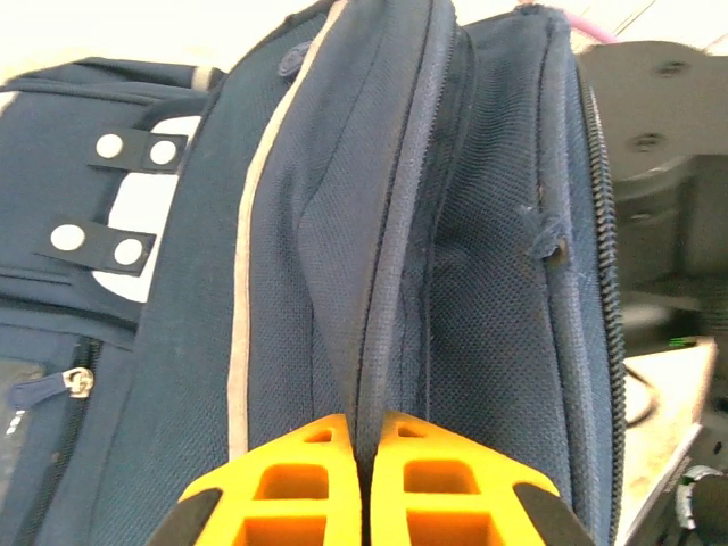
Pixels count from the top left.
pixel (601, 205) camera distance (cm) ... 9.8
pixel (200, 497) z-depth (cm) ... 6.2
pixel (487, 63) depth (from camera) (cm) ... 11.8
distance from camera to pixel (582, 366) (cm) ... 8.6
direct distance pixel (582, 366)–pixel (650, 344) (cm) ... 10.9
